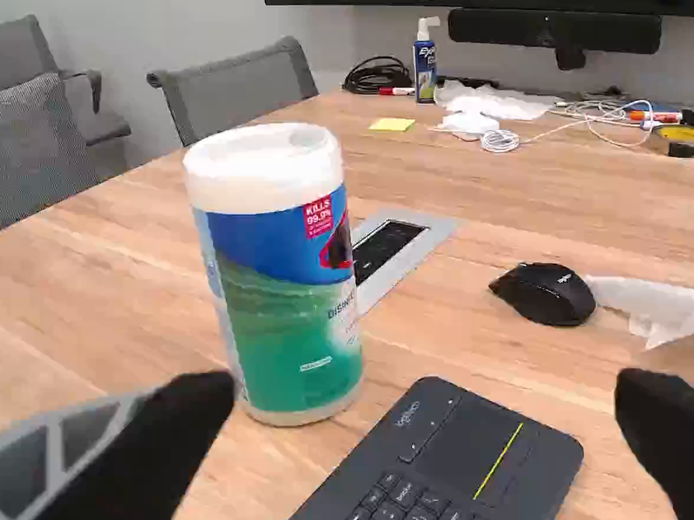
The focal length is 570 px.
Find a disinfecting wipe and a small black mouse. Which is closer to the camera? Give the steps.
Disinfecting wipe: at (264, 185), depth ≈ 34.6 cm
Small black mouse: at (551, 294), depth ≈ 53.1 cm
Compare the depths: 34.6 < 53.1
Answer: disinfecting wipe
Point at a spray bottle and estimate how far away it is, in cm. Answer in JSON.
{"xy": [425, 76], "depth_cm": 129.8}
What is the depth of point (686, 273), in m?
0.619
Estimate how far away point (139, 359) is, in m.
0.510
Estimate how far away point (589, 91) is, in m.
1.349
